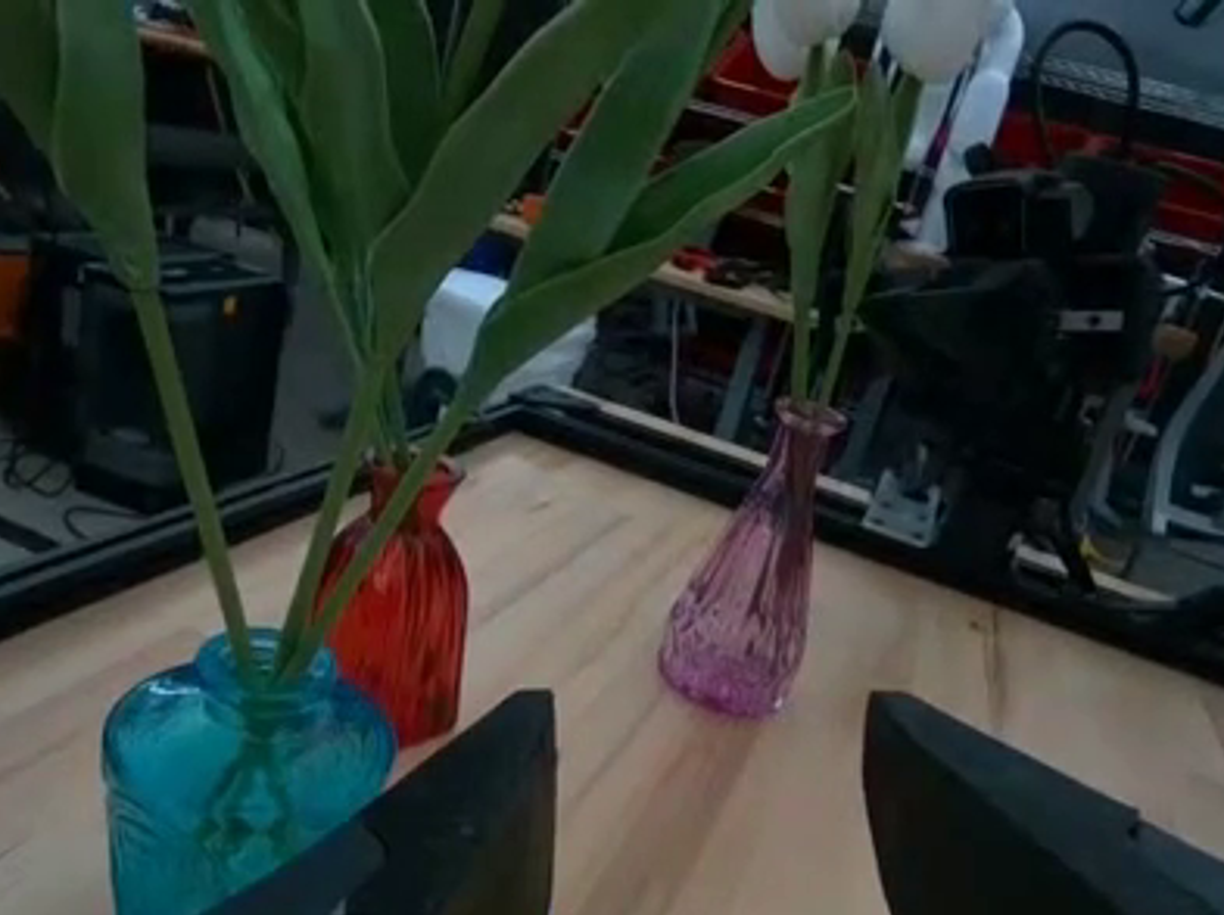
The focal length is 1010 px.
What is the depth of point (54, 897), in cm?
28.8
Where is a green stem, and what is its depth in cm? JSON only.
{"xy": [147, 306], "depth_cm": 17.8}
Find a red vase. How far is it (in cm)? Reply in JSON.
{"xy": [397, 636], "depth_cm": 37.3}
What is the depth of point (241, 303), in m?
2.372
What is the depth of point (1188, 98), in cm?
386.8
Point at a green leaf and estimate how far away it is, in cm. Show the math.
Position in the image: (509, 126)
Edge pixels: (457, 119), (522, 172)
Size in the image = √((522 - 457)² + (172 - 119)²) = 84 px
Real size ≈ 1.4 cm
Depth = focal length × real size / size in the image = 1010 × 1.4 / 84 = 16.8 cm
